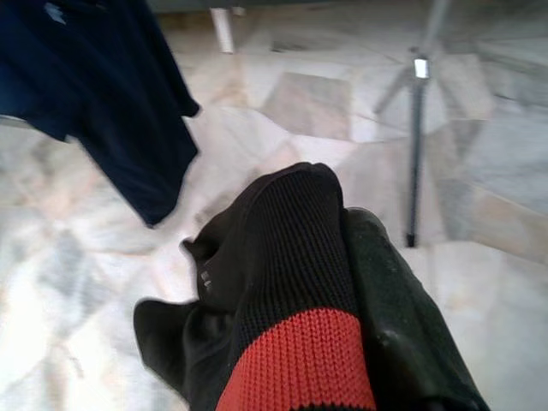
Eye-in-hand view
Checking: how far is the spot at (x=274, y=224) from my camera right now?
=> The depth is 7.1 centimeters.
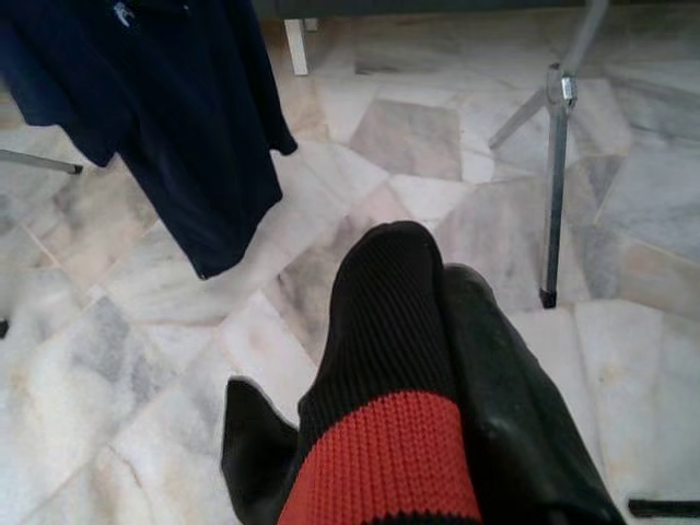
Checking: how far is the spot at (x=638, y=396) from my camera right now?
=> The depth is 71.2 centimeters.
